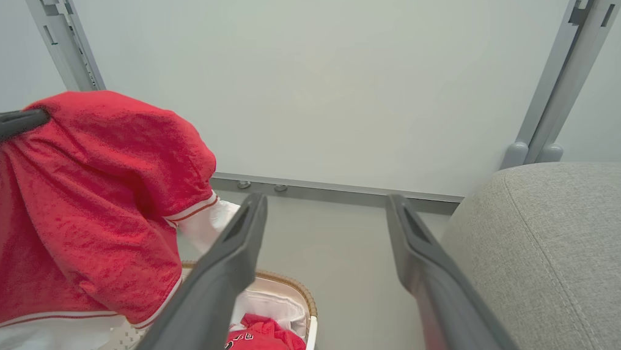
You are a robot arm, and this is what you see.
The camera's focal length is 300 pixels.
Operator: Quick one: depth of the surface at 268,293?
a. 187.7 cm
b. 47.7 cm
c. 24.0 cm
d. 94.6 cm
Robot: b
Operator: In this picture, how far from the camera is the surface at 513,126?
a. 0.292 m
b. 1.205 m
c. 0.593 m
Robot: c
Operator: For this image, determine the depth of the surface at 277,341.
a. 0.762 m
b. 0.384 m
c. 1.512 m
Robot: b
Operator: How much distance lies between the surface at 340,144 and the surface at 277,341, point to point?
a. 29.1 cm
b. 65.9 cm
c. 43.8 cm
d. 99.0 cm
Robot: c
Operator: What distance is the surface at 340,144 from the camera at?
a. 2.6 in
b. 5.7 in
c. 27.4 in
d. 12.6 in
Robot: c
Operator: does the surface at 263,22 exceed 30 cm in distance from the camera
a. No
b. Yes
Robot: b
